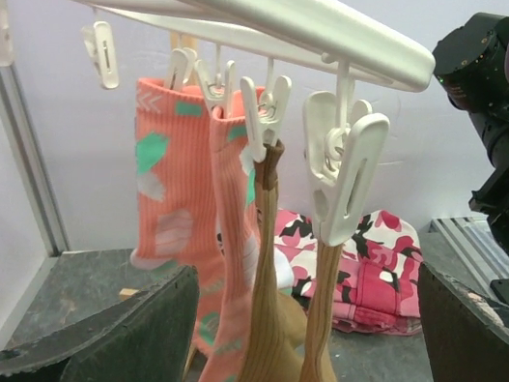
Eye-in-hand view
Fingertips to the pink sock seen at <232, 164>: how far? Round it.
=> 0.19 meters
Compute the lateral displacement of the small white clip seen at <98, 41> from the center of the fingertips. Round it.
=> left by 0.18 meters
How far must I push the gripper forward so the fingertips line up with the small white clip seen at <98, 41>? Round it.
=> 0.26 meters
